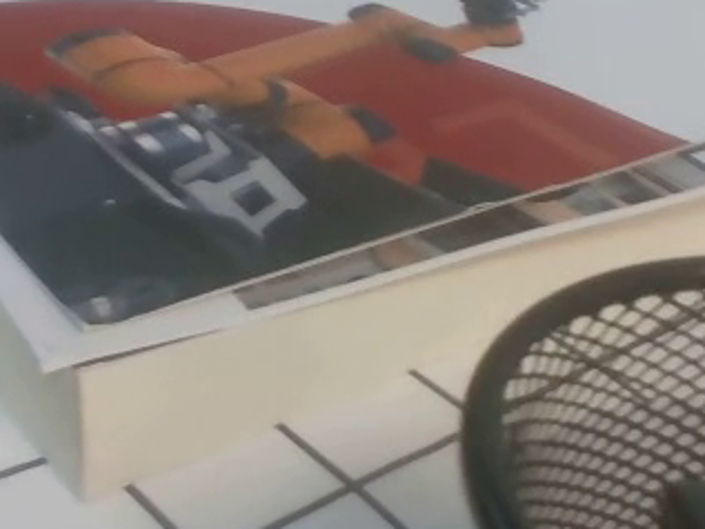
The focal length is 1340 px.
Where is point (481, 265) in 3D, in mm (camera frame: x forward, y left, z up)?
(324, -31, 0)

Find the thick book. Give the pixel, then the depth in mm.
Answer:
(190, 125), 355 mm

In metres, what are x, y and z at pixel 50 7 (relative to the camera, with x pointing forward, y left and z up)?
(0.412, 0.092, 0.078)

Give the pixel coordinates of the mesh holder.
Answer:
(634, 418)

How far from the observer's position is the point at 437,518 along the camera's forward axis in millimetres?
287

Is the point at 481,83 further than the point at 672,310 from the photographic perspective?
Yes

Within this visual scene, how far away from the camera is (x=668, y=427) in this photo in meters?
0.205

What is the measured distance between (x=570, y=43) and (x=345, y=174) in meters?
0.111

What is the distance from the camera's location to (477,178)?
0.341 meters

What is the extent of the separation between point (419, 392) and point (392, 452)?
0.95 inches

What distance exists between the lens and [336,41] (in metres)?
0.406

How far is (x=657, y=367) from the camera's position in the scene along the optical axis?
198 millimetres

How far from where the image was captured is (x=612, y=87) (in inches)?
15.37

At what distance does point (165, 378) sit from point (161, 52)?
0.140 m

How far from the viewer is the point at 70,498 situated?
286mm

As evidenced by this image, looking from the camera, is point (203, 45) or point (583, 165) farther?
point (203, 45)

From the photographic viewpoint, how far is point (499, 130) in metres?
0.364

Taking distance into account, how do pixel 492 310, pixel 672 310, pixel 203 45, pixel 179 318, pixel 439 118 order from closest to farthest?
pixel 672 310 < pixel 179 318 < pixel 492 310 < pixel 439 118 < pixel 203 45

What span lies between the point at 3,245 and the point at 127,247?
0.028m
